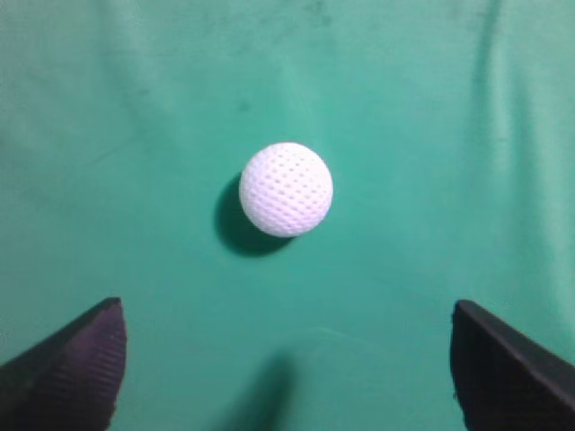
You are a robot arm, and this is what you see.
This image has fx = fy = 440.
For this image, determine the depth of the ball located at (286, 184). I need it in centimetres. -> I'd say 17.1 cm.
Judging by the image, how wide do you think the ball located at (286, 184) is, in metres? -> That'd be about 0.038 m.
